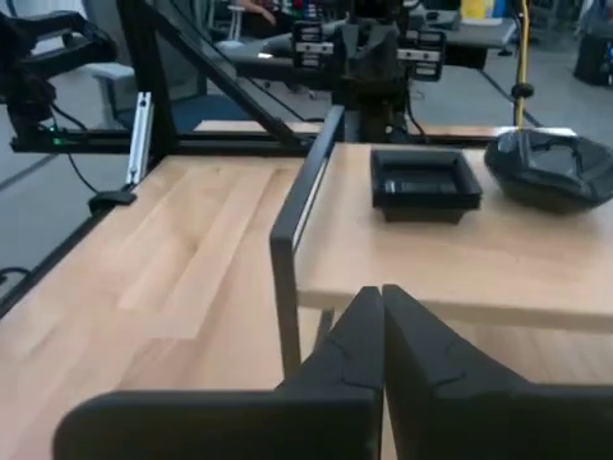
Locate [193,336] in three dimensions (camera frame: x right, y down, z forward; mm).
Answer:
(-100, 96, 380)

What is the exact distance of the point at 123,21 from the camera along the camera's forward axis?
0.630 meters

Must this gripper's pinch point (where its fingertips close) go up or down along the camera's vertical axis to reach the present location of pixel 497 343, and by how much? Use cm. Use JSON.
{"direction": "down", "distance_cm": 8.1}

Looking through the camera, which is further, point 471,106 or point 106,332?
point 471,106

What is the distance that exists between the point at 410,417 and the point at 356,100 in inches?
24.84

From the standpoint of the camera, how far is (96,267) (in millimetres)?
475

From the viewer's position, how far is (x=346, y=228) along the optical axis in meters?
0.243

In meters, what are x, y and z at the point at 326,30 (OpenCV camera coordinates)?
(0.025, -0.235, 0.486)

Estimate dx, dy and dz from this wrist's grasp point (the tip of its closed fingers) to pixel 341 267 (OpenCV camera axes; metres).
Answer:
(-0.001, 0.000, 0.105)

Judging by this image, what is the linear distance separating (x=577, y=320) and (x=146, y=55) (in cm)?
67.8

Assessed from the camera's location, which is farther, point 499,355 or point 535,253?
point 499,355

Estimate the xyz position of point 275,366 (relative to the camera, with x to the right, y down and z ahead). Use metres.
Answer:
(-0.025, 0.113, 0.347)

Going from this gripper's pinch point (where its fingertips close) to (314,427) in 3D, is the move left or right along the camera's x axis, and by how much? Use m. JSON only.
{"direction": "left", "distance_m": 0.019}

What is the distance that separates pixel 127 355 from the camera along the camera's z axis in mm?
366

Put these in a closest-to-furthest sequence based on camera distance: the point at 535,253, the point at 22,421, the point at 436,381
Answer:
the point at 436,381, the point at 535,253, the point at 22,421

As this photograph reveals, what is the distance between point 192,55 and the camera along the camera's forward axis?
64.6 centimetres

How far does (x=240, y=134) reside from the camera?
0.761m

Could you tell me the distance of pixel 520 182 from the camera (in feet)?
0.768

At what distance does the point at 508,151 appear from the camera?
25.7cm

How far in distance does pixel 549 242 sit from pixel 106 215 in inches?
20.94

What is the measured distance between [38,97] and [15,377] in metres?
0.555

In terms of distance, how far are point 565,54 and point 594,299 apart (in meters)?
6.291

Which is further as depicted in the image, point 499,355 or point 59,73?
point 59,73

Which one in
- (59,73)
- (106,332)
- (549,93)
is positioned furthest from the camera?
(549,93)

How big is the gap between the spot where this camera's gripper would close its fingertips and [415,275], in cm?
10.3

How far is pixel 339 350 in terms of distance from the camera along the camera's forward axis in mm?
69

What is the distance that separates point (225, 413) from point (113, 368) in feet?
1.208
